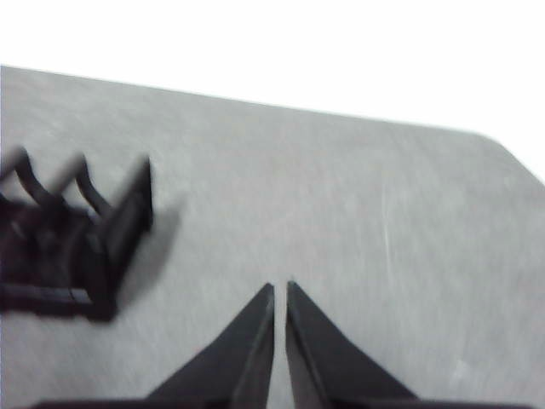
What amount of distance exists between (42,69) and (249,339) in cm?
77.3

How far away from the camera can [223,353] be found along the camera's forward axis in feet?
0.263

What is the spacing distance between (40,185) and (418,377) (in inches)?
13.51

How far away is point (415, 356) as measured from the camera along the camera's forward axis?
0.293m

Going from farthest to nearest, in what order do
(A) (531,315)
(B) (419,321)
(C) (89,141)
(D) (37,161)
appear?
(C) (89,141) > (D) (37,161) > (A) (531,315) > (B) (419,321)

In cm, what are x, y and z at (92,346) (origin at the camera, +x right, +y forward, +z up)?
(-12.7, 26.2, -9.7)

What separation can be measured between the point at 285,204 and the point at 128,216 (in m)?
0.185

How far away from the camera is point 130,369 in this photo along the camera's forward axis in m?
0.252

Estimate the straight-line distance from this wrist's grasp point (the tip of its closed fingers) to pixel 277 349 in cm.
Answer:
17.5

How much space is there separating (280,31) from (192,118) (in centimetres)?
21.0

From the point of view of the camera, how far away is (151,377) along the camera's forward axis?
0.250 metres

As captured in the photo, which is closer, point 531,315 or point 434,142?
point 531,315

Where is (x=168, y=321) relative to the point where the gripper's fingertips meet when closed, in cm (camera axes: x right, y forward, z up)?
(-8.4, 16.4, -5.9)

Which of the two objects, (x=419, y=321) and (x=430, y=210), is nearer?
(x=419, y=321)

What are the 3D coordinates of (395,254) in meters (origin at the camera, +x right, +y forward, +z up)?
(0.119, 0.393, -0.052)

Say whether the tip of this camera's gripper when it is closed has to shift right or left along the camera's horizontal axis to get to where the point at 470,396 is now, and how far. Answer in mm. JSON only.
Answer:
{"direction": "right", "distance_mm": 134}

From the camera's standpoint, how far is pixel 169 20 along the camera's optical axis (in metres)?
0.636

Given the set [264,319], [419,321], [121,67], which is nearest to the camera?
[264,319]

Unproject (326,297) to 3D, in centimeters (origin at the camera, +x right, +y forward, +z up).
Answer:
(4.0, 32.9, -8.1)

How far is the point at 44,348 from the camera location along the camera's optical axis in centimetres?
25.5

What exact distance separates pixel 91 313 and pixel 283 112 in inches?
19.45

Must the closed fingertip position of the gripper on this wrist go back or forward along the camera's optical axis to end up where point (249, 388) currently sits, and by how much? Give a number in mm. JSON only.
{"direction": "back", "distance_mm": 46}

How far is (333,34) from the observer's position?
64.3cm

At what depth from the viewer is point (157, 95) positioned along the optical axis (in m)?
0.660

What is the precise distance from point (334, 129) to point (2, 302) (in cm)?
51.8

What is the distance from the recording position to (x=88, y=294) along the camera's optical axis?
26.1cm
